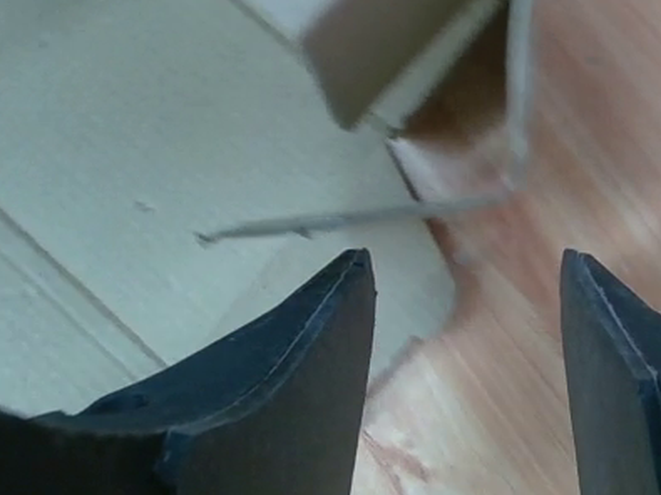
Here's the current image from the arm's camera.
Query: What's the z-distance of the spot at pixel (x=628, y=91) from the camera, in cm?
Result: Depth: 17.9 cm.
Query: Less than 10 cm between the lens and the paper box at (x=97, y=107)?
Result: No.
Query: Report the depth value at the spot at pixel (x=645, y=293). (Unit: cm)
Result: The spot at pixel (x=645, y=293) sits about 18.2 cm away.
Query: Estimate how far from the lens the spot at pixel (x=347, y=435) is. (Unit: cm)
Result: It's roughly 12.4 cm from the lens.
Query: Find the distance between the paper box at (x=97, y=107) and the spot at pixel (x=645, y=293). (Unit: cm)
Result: It comes to 16.5 cm.
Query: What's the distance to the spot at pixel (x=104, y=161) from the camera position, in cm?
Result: Somewhere near 22.3 cm.
